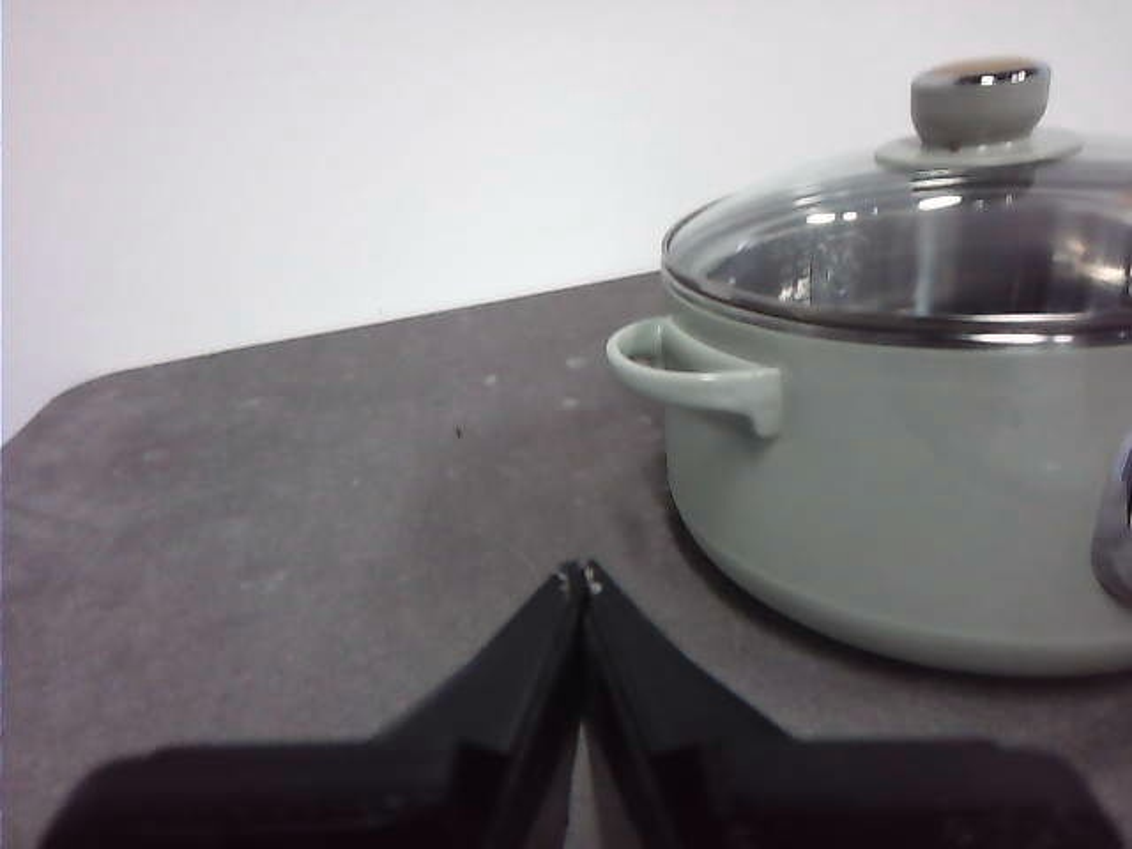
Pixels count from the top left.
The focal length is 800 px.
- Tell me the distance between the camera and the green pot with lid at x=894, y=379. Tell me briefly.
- 23.2 cm.
